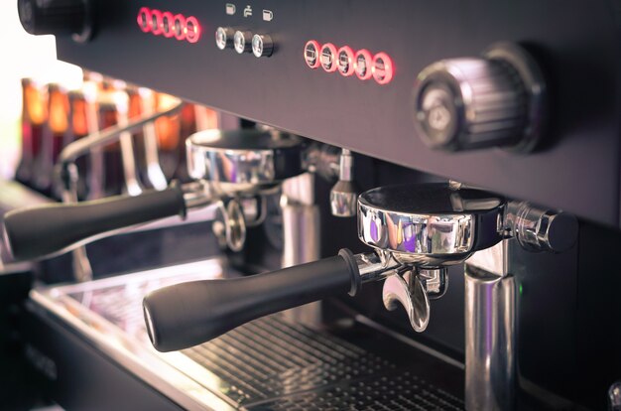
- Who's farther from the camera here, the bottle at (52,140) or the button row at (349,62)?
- Of the bottle at (52,140) and the button row at (349,62), the more distant from the viewpoint is the bottle.
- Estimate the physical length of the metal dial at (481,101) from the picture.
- The estimated length of the metal dial at (481,101) is 6 cm.
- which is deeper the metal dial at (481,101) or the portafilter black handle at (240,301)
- Of the metal dial at (481,101) and the portafilter black handle at (240,301), the more distant from the viewpoint is the portafilter black handle.
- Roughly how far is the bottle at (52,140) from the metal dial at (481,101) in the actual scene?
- The segment joining the bottle at (52,140) and the metal dial at (481,101) has a length of 117 cm.
